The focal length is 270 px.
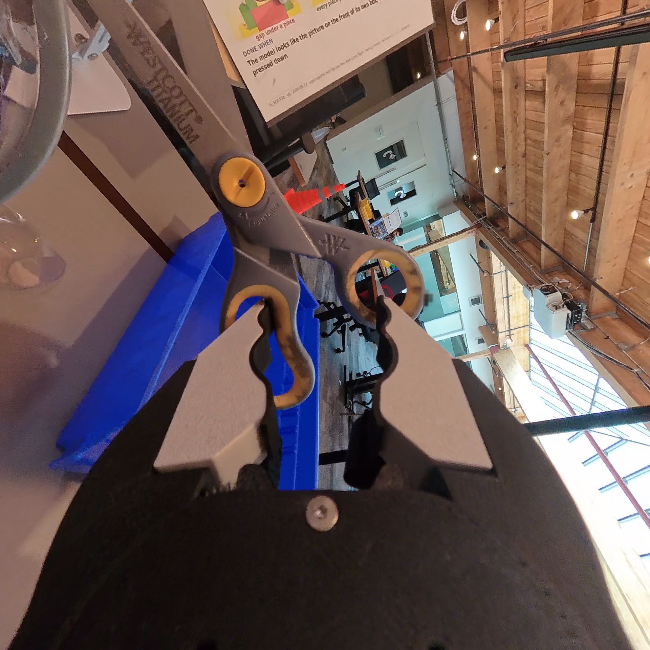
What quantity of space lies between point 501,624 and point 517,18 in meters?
6.103

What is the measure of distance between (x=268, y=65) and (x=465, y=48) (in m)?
7.172

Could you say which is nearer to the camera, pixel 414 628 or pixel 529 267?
pixel 414 628

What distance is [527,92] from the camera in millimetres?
4167

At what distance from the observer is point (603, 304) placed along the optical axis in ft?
12.315

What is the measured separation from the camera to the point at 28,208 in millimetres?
214

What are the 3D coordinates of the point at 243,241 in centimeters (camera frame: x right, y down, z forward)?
(-3.5, -3.6, 11.8)

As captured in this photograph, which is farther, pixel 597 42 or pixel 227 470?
pixel 597 42

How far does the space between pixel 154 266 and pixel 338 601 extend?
0.345 meters

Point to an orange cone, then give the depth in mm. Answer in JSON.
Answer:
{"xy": [309, 197], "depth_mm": 2951}

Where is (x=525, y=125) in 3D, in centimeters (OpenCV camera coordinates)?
(330.1, -328.4, 448.8)

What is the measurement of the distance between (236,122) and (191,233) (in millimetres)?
275

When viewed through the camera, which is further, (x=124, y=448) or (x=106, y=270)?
(x=106, y=270)

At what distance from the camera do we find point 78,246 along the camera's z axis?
9.41 inches

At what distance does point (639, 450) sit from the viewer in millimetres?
4764

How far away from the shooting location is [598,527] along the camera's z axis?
4.657 meters

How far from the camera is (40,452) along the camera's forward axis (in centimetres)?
18.1

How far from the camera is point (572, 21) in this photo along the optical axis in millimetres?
2886
